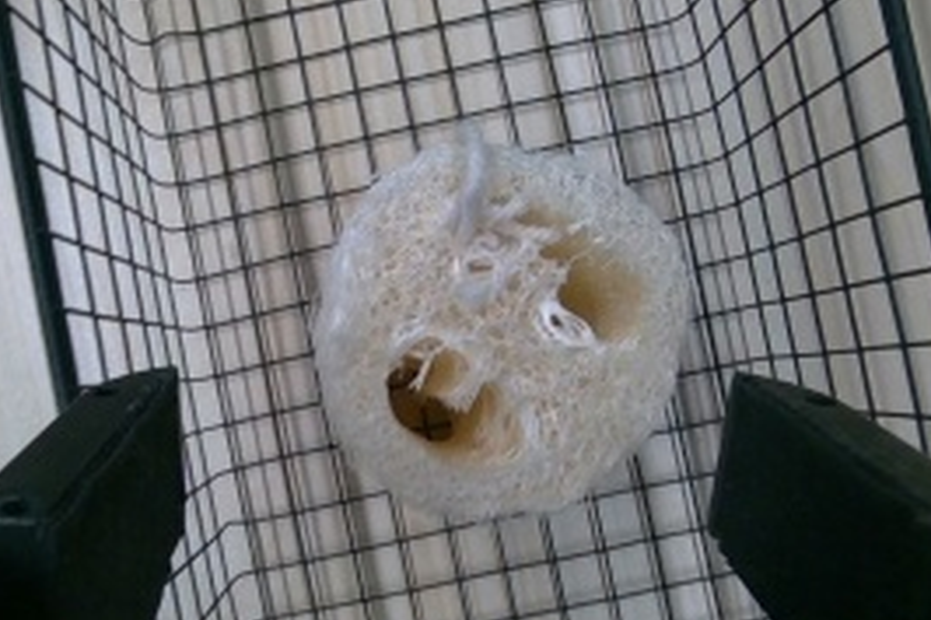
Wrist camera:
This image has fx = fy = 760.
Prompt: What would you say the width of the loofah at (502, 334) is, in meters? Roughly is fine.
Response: about 0.06m

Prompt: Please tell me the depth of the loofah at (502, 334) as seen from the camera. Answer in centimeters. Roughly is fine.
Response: about 12cm

